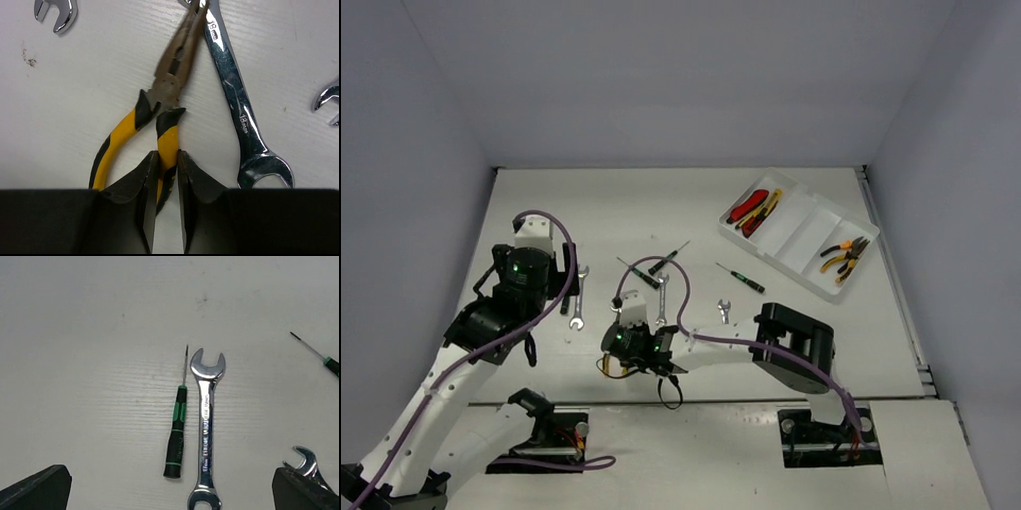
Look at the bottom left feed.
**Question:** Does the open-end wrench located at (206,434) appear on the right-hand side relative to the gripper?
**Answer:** Yes

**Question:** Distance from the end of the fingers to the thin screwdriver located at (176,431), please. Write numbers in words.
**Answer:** Twenty-three centimetres

